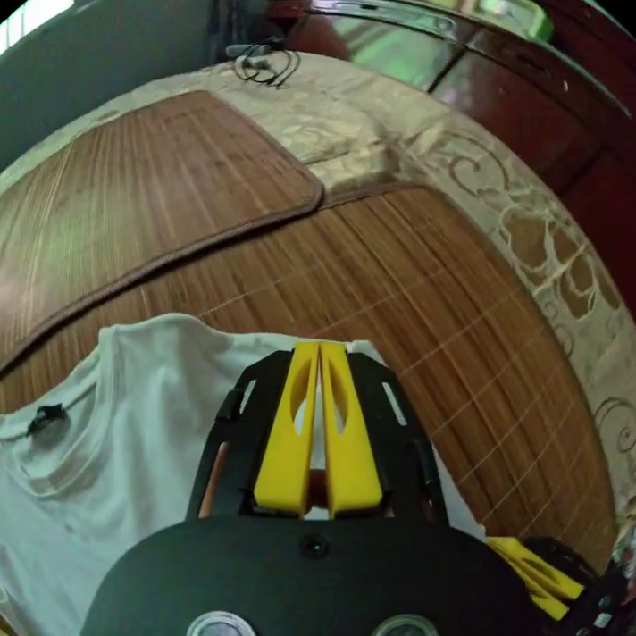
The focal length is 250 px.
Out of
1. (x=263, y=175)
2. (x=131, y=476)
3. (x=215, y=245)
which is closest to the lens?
(x=131, y=476)

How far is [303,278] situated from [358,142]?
34.1cm

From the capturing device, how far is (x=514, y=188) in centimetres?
36.9

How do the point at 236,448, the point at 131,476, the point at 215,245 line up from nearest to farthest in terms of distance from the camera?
the point at 236,448, the point at 131,476, the point at 215,245

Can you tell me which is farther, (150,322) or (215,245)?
(215,245)

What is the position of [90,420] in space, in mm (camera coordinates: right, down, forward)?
(-207, 85, 158)

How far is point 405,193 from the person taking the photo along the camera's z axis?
378 millimetres

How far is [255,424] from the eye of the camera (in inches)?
2.94

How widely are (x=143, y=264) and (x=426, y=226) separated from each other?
14.89 inches

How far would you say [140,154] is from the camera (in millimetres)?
363

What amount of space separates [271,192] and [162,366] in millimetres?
269

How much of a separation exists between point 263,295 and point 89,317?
0.202 metres

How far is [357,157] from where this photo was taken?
15.71 inches

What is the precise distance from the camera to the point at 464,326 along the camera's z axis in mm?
273

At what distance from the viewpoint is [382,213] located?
342 mm

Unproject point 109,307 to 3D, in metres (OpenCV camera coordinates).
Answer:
(-0.227, -0.018, 0.221)

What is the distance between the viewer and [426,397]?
0.227m

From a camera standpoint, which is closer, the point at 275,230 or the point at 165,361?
the point at 165,361

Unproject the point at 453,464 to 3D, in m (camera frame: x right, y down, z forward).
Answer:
(0.134, 0.137, 0.197)

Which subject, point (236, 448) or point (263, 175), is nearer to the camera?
point (236, 448)

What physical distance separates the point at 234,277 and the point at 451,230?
1.059ft

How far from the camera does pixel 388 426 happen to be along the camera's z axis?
76 mm
